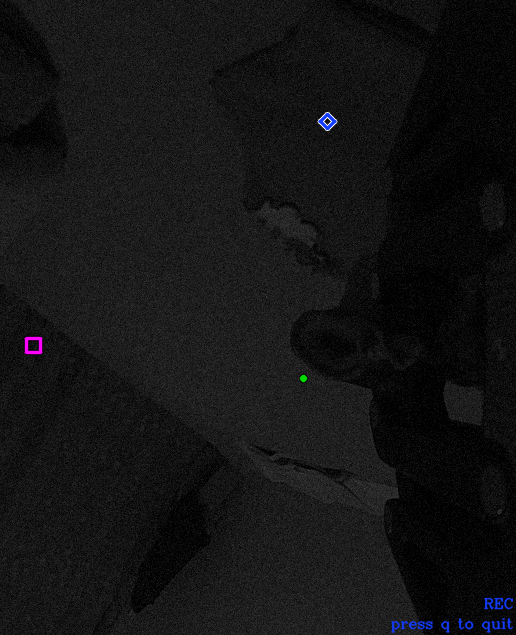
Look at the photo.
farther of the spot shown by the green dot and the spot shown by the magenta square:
The spot shown by the magenta square.
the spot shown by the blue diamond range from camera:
31cm.
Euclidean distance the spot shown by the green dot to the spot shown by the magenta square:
180cm.
